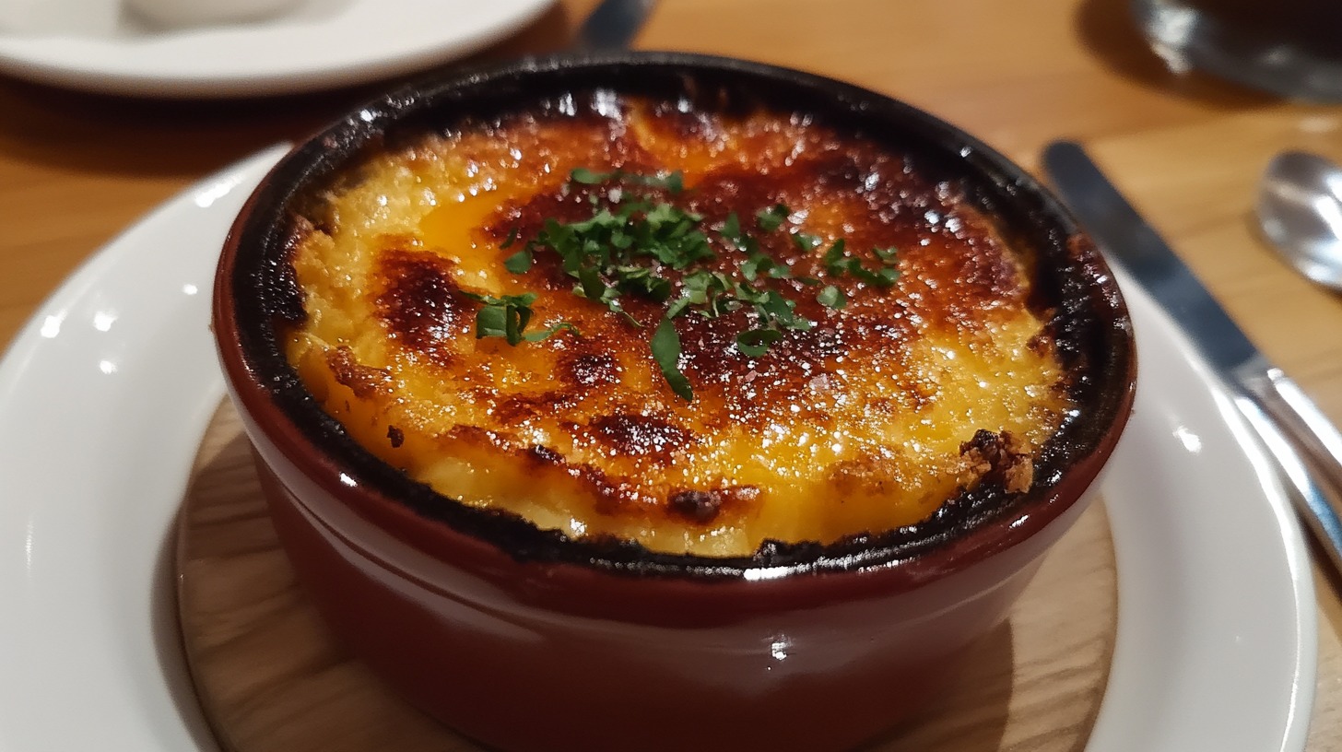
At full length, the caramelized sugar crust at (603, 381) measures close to 10.0 cm.
